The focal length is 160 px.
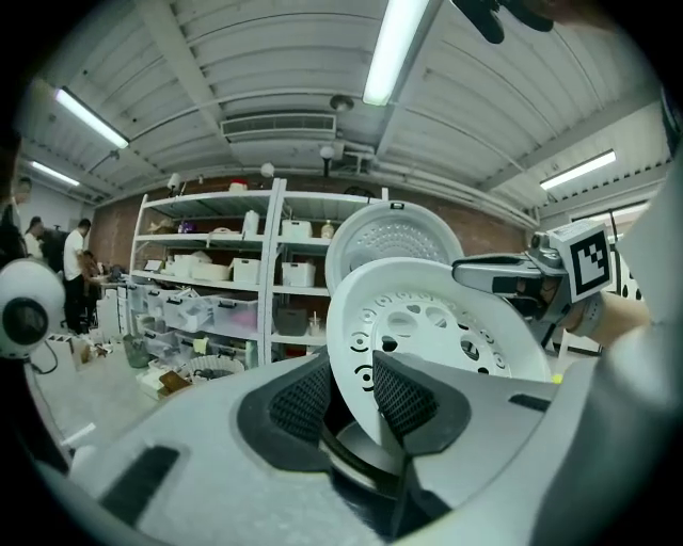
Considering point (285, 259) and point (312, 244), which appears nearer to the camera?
point (312, 244)

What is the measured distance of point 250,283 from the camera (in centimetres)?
126.5

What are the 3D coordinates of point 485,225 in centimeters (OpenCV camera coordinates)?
(252.0, -88.3, 237.9)

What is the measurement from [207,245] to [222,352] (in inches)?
36.61

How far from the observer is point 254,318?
120.6 cm

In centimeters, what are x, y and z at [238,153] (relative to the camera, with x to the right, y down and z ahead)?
(-131.3, -145.4, 145.5)

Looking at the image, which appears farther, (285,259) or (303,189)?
(303,189)

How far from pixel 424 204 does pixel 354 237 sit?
2405mm

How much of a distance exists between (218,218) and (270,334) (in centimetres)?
170.3

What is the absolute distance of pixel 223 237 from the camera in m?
1.210

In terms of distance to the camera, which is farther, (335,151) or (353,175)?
(353,175)

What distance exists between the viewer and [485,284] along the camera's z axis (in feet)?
0.507

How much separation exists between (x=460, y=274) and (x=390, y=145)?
233.2 centimetres

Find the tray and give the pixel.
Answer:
(448,330)

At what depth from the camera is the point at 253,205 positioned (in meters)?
1.466

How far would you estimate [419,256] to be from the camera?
0.980 feet

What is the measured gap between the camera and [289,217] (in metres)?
1.777

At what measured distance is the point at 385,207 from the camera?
12.04 inches
